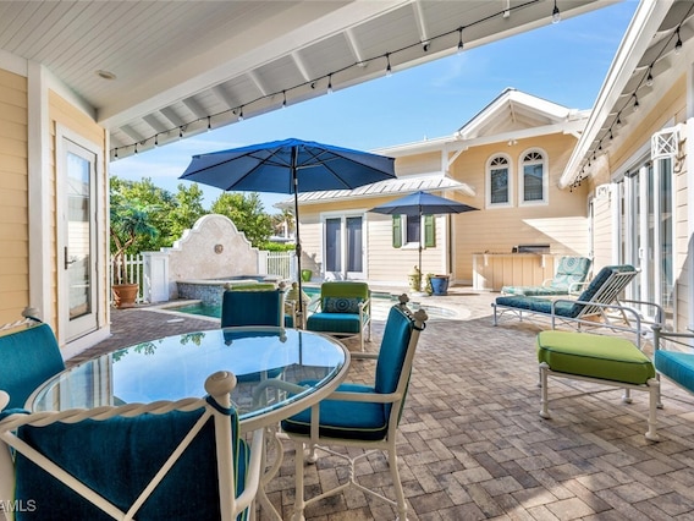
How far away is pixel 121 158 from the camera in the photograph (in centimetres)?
695

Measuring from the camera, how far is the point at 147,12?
2.91m

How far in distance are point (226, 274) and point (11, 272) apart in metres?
6.73

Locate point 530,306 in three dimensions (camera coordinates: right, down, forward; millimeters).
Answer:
(2550, 636, 4987)

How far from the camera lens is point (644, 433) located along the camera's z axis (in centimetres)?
234

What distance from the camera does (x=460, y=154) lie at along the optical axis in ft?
33.1

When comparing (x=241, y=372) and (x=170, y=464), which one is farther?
(x=241, y=372)

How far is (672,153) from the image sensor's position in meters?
3.66

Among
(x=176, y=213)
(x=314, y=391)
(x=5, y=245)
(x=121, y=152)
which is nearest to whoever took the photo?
(x=314, y=391)

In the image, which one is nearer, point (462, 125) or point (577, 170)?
point (577, 170)

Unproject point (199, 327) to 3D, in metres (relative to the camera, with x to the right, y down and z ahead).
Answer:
(-2.25, 1.02, 5.45)

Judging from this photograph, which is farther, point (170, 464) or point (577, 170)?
point (577, 170)

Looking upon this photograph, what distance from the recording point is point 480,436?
7.67 feet

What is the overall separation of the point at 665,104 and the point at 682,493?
13.8 ft

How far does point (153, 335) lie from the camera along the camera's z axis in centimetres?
498

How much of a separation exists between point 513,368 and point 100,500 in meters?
3.67

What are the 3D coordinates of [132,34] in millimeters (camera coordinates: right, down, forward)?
(-1935, -2033, 3207)

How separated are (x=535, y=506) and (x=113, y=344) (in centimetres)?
489

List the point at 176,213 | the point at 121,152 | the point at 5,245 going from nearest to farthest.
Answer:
the point at 5,245 → the point at 121,152 → the point at 176,213

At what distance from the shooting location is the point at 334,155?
137 inches

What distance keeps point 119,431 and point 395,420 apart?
1.17 m

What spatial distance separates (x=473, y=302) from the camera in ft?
24.9

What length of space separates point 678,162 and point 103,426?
5.09 m
